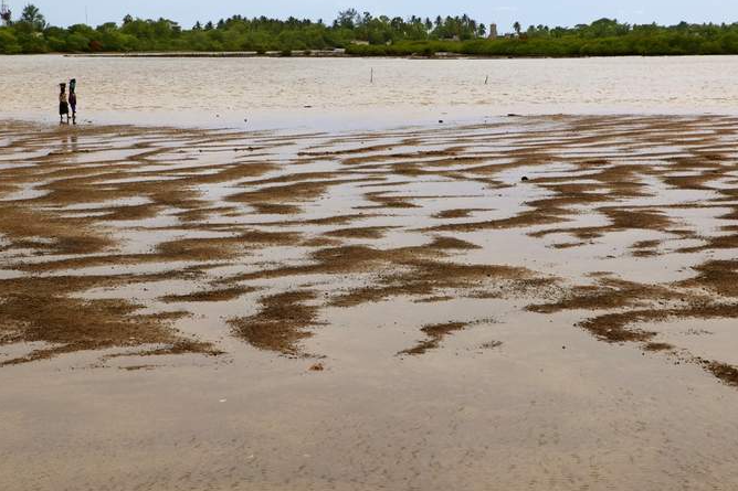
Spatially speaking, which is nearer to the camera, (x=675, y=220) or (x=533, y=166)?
(x=675, y=220)

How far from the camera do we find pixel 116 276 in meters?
9.51

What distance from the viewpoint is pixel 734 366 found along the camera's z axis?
6766 millimetres

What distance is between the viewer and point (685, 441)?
219 inches

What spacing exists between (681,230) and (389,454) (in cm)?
701

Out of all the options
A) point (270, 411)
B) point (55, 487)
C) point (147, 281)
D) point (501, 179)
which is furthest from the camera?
point (501, 179)

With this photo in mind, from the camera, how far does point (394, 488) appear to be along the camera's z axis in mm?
4989

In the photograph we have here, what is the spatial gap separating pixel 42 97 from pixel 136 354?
43989 mm

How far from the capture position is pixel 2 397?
20.6 feet

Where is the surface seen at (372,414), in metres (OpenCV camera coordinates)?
(0.02, 0.89, 5.98)

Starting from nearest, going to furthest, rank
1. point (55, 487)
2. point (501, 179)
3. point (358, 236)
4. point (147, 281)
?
point (55, 487) < point (147, 281) < point (358, 236) < point (501, 179)

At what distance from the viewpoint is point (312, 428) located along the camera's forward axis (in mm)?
5774

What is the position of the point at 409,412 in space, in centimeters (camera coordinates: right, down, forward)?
(21, 88, 600)

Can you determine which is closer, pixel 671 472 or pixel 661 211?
pixel 671 472

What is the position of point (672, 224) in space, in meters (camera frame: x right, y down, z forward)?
(3.20, -0.22, 11.94)

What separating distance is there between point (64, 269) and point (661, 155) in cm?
1241

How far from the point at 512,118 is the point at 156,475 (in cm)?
2708

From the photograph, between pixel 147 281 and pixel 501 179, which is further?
pixel 501 179

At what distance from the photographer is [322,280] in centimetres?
924

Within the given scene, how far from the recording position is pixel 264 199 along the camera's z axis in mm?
14372

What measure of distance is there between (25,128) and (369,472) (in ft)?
85.2

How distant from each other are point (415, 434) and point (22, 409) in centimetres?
212

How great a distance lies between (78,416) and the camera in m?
5.95
